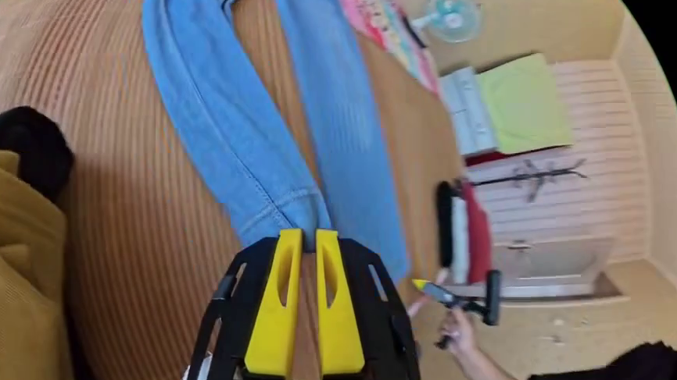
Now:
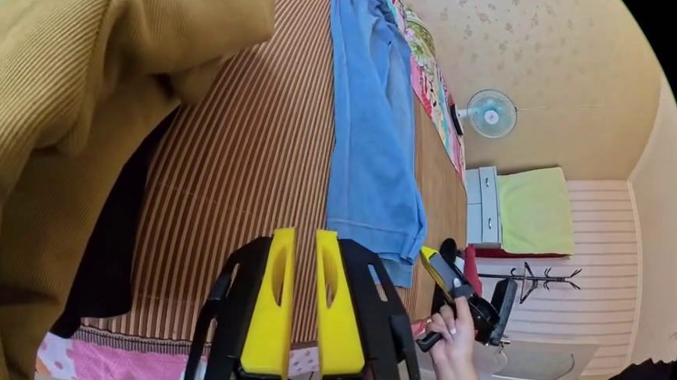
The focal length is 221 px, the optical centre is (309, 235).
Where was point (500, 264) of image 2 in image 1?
[501, 165]
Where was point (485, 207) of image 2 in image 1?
[471, 111]
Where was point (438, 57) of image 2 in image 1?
out of view
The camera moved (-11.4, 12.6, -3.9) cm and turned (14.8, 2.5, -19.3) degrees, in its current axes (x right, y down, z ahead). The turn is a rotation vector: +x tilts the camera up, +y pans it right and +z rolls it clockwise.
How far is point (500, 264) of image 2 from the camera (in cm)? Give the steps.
Same point in image 1: (501, 165)
Lens distortion: too large to triangulate
Depth by eye ≈ 199.5 cm
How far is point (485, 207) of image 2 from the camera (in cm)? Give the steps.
Same point in image 1: (471, 111)
Lens distortion: too large to triangulate
Depth by eye ≈ 191.5 cm
